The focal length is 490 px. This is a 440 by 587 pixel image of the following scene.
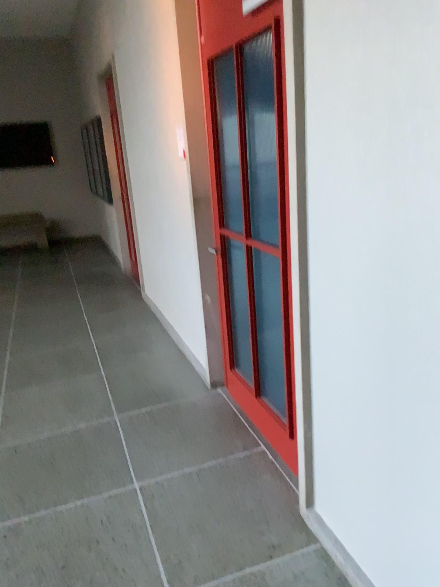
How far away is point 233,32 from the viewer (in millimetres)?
2164

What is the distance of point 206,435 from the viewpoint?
2682 millimetres

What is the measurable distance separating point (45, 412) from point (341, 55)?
8.62 feet

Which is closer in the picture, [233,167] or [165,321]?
[233,167]

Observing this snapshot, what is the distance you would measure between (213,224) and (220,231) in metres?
0.06

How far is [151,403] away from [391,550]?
5.91 ft

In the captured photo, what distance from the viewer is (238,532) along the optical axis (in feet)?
6.63

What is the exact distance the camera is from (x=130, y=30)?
387cm

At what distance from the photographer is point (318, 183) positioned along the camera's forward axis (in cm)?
159

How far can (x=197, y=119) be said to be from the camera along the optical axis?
2.71 m

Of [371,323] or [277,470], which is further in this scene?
[277,470]

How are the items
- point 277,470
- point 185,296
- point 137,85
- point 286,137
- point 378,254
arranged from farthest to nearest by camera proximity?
point 137,85 → point 185,296 → point 277,470 → point 286,137 → point 378,254

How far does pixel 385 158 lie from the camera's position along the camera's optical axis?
1266mm

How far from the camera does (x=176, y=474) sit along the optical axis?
7.84 ft

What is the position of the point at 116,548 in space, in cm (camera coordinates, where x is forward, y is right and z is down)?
(199, -42, 107)

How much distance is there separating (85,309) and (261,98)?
268cm

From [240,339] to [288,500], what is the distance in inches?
35.3

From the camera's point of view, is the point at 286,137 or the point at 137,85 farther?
the point at 137,85

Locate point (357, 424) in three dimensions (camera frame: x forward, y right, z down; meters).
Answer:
(1.62, 0.46, 0.46)

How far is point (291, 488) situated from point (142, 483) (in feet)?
2.35

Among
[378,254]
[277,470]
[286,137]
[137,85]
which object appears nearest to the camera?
[378,254]

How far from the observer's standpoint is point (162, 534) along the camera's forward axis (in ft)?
6.69

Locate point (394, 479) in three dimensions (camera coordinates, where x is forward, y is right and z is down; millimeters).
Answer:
(1470, 531, 582)
